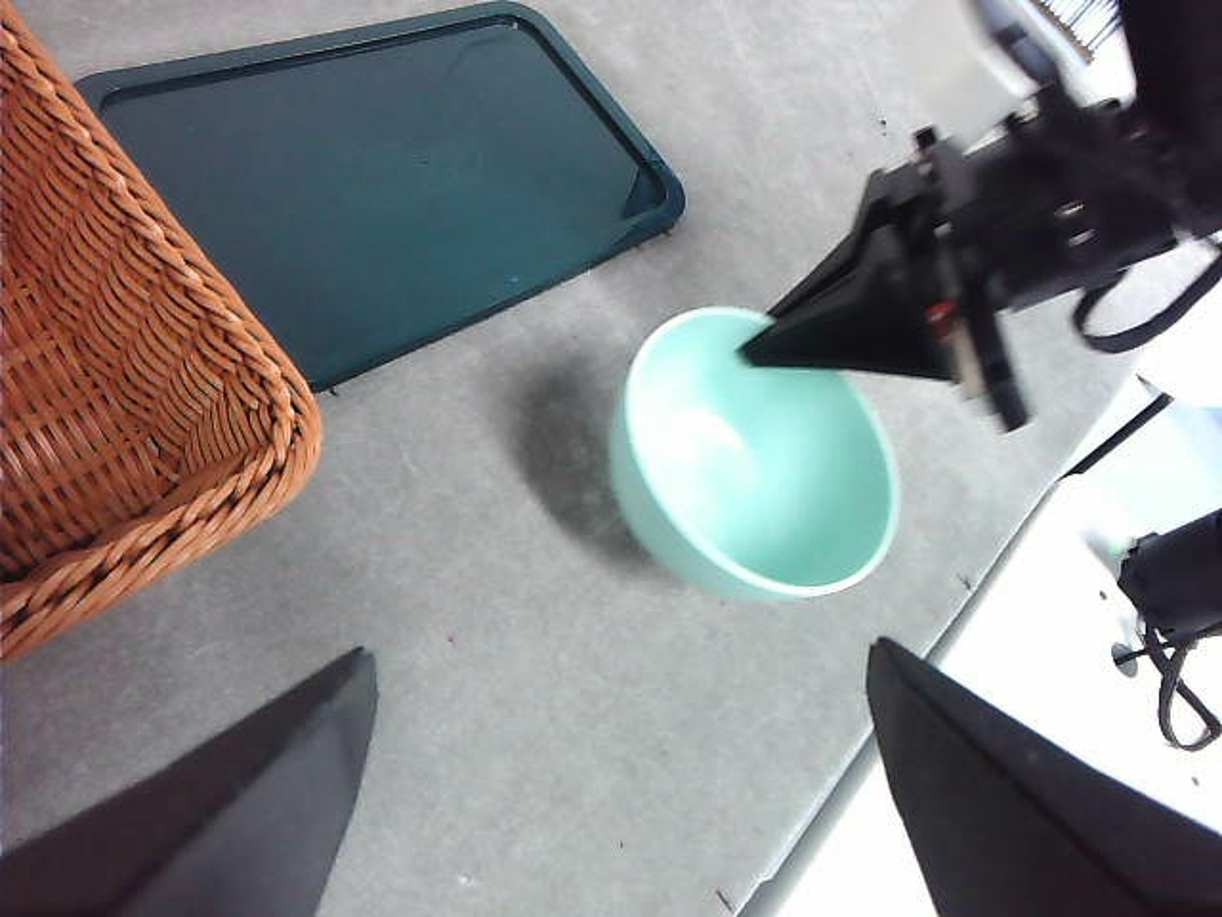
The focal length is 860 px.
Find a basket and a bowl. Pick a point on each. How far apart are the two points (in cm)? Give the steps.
Basket: at (115, 383), depth ≈ 30.1 cm
Bowl: at (755, 459), depth ≈ 39.4 cm
Gap across the image ≈ 23.6 cm
Depth gap = 39.4 - 30.1 = 9.3 cm
Total distance = √(gap across the image² + depth gap²) = √(23.6² + 9.3²) = 25.4 cm
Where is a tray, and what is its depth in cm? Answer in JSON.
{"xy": [380, 172], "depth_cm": 40.5}
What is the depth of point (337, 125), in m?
0.405
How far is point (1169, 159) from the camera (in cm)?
26.9
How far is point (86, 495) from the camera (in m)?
0.284
